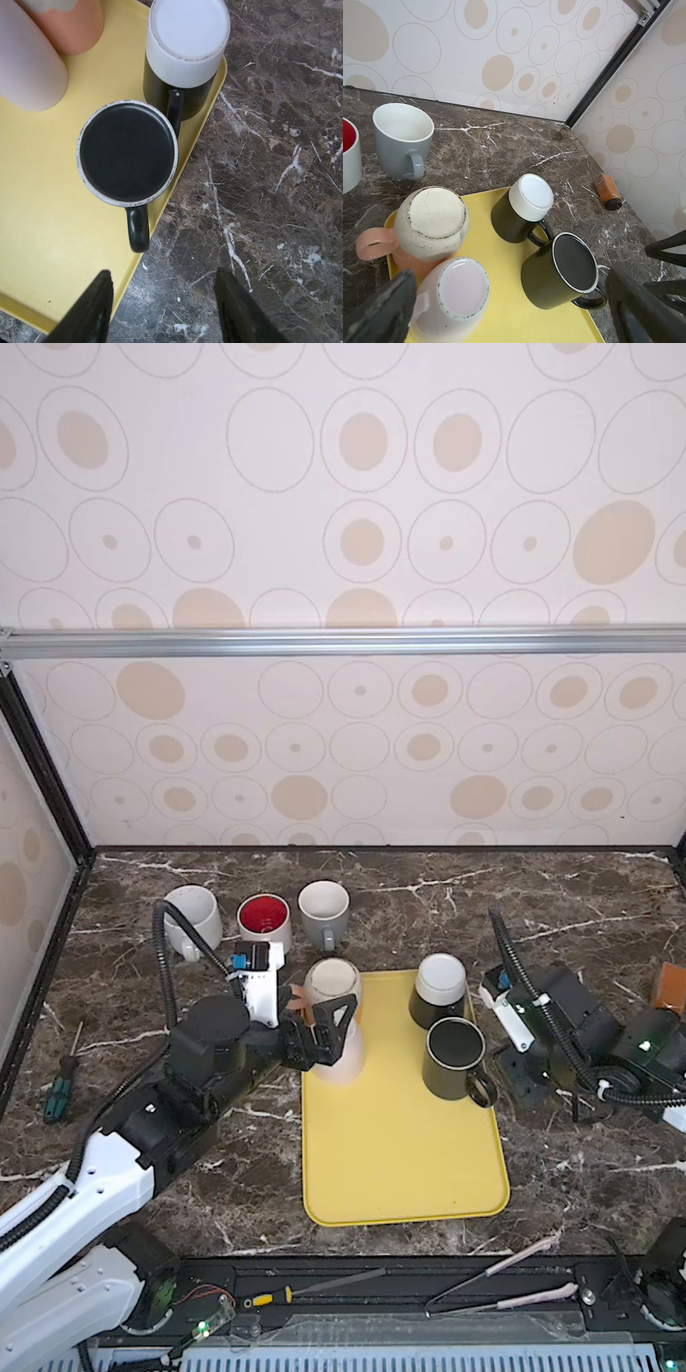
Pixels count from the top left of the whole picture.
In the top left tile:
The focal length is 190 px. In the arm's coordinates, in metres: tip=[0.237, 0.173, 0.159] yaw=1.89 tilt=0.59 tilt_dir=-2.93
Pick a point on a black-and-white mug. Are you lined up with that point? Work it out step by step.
Black-and-white mug: pixel (187, 29)
Going straight down, the gripper lands at: (154, 228)
Error right in the image ≈ 0.025 m
Error up in the image ≈ 0.164 m
Image right, in the arm's axes = (cos(yaw), sin(yaw)) = (cos(1.89), sin(1.89)) = (-0.314, 0.949)
Image up, in the arm's axes = (-sin(yaw), cos(yaw)) = (-0.949, -0.314)
Move = error right · image right + error up · image up = 0.025 · (-0.314, 0.949) + 0.164 · (-0.949, -0.314) = (-0.163, -0.028) m
New position = tip + move = (0.237, 0.173) + (-0.163, -0.028) = (0.074, 0.145) m
Distance to move = √((-0.163)² + (-0.028)²) = 0.165 m
Lined up (within 0.02 m)? 0.165 ≥ 0.02, so no
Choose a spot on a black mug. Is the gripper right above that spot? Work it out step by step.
Black mug: pixel (126, 156)
Going straight down, the gripper lands at: (154, 228)
Error right in the image ≈ -0.024 m
Error up in the image ≈ 0.066 m
Image right, in the arm's axes = (cos(yaw), sin(yaw)) = (cos(1.89), sin(1.89)) = (-0.314, 0.949)
Image up, in the arm's axes = (-sin(yaw), cos(yaw)) = (-0.949, -0.314)
Move = error right · image right + error up · image up = -0.024 · (-0.314, 0.949) + 0.066 · (-0.949, -0.314) = (-0.055, -0.043) m
New position = tip + move = (0.237, 0.173) + (-0.055, -0.043) = (0.182, 0.130) m
Distance to move = √((-0.055)² + (-0.043)²) = 0.070 m
Lined up (within 0.02 m)? 0.070 ≥ 0.02, so no
